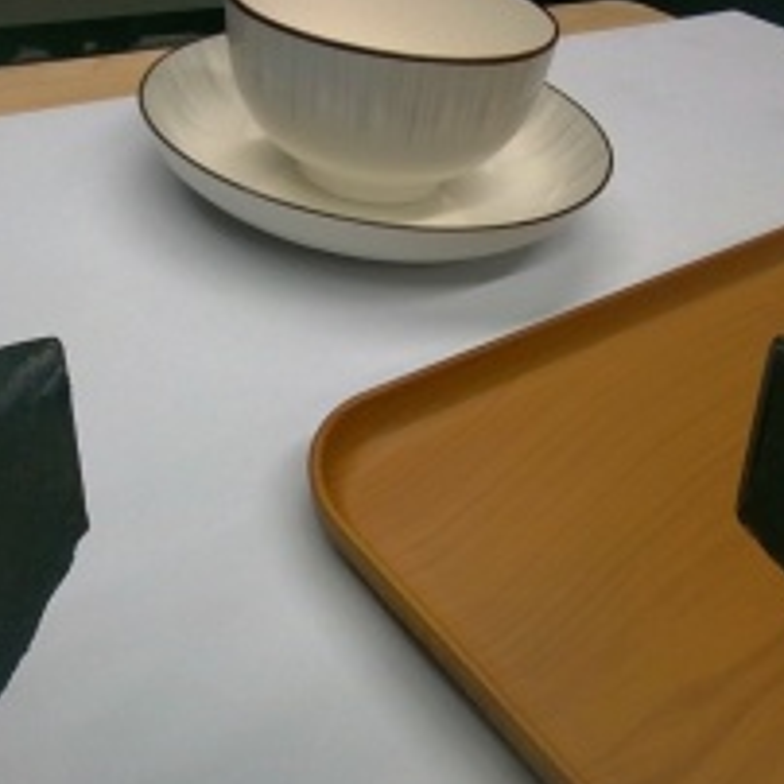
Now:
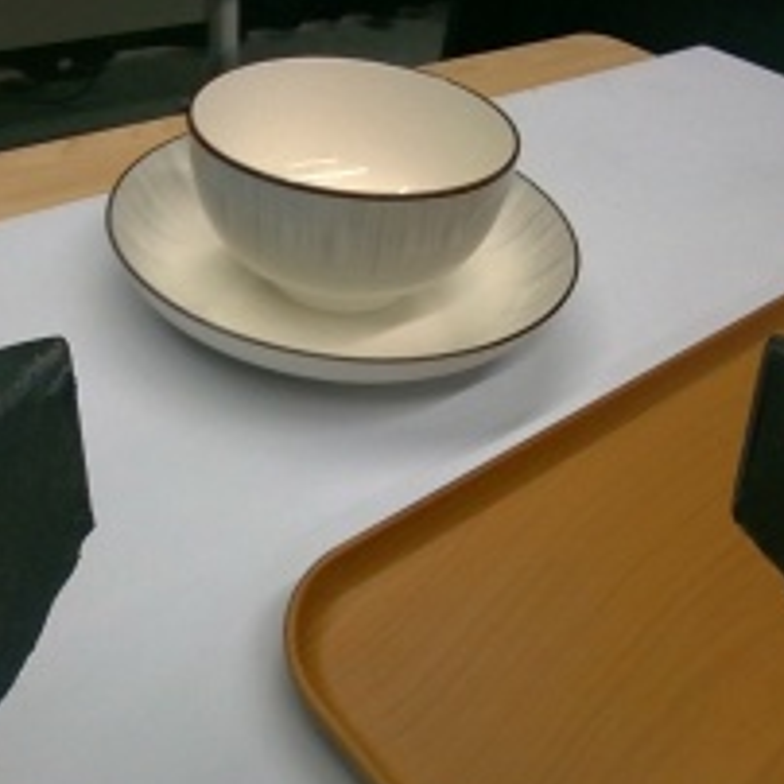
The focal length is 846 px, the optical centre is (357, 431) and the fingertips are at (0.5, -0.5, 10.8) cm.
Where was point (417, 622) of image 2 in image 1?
[443, 471]
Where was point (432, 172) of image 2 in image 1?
[467, 46]
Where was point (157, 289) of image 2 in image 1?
[189, 156]
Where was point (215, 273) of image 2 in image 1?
[249, 163]
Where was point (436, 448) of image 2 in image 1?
[464, 325]
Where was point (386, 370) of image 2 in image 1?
[415, 242]
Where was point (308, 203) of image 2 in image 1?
[344, 68]
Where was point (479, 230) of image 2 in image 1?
[512, 122]
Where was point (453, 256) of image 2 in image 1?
[486, 144]
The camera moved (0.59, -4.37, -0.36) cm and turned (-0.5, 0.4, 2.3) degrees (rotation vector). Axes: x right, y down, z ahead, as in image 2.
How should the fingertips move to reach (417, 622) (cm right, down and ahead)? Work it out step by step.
Same point in image 1: (443, 471)
Lens distortion: small
Corrected for the turn = (443, 471) rotated by (0.5, -0.4, -2.3) degrees = (438, 460)
Parallax in y = 460 - 622 = -162 px
Pixels from centre = 460 - 431 = 29 px
Depth = (focal length · move down - pixels from centre · move ahead) / parallax = (846 · (-4.37) - 29 · (-0.36)) / (-162) = (-3697.02 - (-10.44)) / (-162) = -3686.58 / (-162) = 22.8 cm
Right of the camera = (x - centre x) · depth / focal length = (417 - 357) · 22.8 / 846 = 1.6 cm
Down from the camera = (y - centre y) · depth / focal length = (622 - 431) · 22.8 / 846 = 5.1 cm
Offset = (right, down, depth) - fingertips = (1.6, 5.1, 22.8) - (0.5, -0.5, 10.8) = (1.1, 5.6, 12.0) cm
If I closed now, would that point be between the fingertips? no
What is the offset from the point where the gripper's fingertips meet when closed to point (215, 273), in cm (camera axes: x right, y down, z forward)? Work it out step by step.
Same point in image 1: (249, 163)
Lens distortion: small
Corrected for the turn = (249, 163) rotated by (0.5, -0.4, -2.3) degrees = (232, 159)
Parallax in y = 159 - 273 = -114 px
Pixels from centre = 159 - 431 = -272 px
Depth = (focal length · move down - pixels from centre · move ahead) / parallax = (846 · (-4.37) - (-272) · (-0.36)) / (-114) = (-3697.02 - 97.92) / (-114) = -3794.94 / (-114) = 33.3 cm
Right of the camera = (x - centre x) · depth / focal length = (215 - 357) · 33.3 / 846 = -5.6 cm
Down from the camera = (y - centre y) · depth / focal length = (273 - 431) · 33.3 / 846 = -6.2 cm
Offset = (right, down, depth) - fingertips = (-5.6, -6.2, 33.3) - (0.5, -0.5, 10.8) = (-6.1, -5.7, 22.5) cm
If I closed now, would that point be between the fingertips? no
